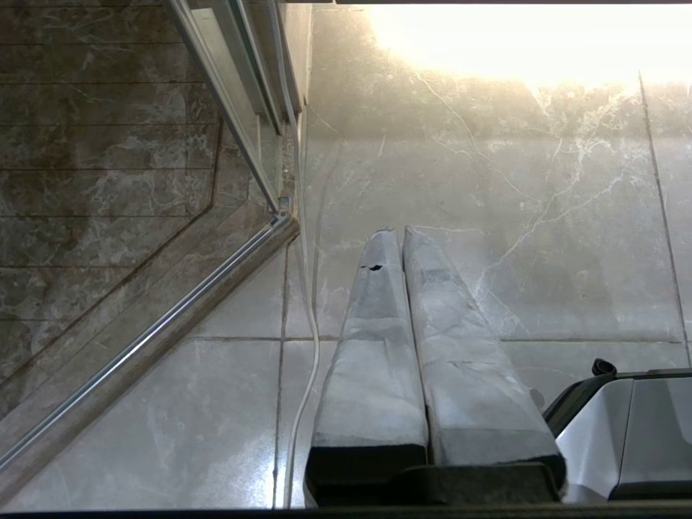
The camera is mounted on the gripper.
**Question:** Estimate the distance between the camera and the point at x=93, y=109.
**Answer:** 74.8cm.

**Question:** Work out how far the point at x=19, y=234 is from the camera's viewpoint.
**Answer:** 68.9cm.

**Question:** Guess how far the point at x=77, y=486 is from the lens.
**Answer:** 60.9cm.

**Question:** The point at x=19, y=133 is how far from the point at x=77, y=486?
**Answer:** 52.6cm.

